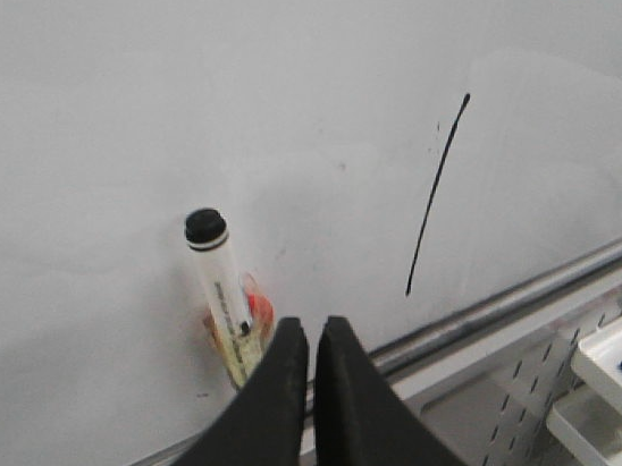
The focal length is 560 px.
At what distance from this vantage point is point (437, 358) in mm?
396

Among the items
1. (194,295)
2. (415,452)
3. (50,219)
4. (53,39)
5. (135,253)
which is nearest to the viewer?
(415,452)

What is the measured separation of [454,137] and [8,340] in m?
0.20

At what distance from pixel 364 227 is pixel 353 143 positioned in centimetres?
5.0

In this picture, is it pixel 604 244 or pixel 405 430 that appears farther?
pixel 604 244

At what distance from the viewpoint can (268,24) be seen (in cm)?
18.3

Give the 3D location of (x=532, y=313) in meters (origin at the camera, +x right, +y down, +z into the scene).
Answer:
(0.176, 0.064, 0.451)

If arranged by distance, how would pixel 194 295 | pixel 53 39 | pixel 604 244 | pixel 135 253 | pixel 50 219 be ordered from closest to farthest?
pixel 53 39
pixel 50 219
pixel 135 253
pixel 194 295
pixel 604 244

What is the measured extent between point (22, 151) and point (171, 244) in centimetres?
6.3

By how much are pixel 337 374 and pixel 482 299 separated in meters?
0.31

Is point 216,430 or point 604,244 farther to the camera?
point 604,244

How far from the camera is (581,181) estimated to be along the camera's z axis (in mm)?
365

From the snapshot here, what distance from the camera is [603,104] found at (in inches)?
12.88

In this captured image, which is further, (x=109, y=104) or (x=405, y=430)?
(x=109, y=104)

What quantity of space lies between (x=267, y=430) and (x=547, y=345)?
487mm

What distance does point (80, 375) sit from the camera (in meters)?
0.22

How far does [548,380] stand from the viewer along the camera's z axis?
554 millimetres

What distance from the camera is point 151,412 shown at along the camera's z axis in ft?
0.83

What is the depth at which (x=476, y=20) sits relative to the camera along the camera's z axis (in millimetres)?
233

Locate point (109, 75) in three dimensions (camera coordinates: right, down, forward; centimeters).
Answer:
(-6.0, -4.7, 16.5)

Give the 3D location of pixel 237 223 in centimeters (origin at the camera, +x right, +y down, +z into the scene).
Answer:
(-2.9, -0.4, 22.3)

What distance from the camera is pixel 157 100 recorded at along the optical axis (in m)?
0.18

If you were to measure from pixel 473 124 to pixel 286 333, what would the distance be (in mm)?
201
